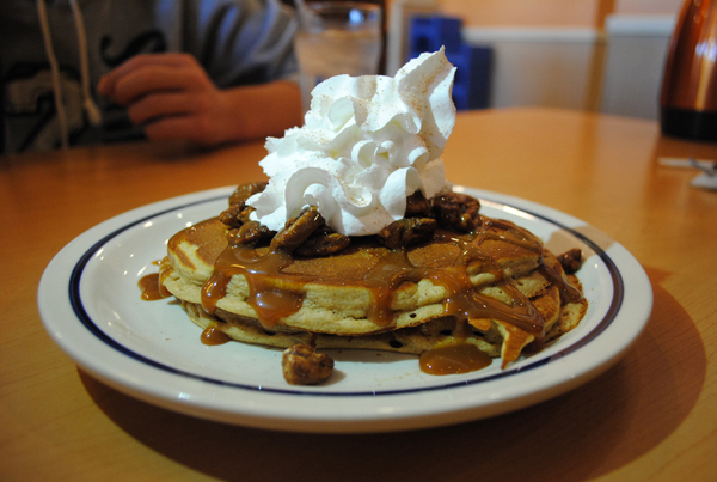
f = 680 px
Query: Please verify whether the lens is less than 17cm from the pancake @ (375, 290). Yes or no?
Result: no
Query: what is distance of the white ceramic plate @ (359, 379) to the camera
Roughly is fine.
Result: It's roughly 26cm from the lens.
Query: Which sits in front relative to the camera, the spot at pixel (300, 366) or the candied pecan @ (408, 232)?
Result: Should be the spot at pixel (300, 366).
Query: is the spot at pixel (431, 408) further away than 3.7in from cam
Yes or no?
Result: yes
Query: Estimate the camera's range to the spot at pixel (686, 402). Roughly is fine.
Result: Approximately 25cm.
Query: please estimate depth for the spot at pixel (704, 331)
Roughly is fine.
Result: The spot at pixel (704, 331) sits about 30cm away.
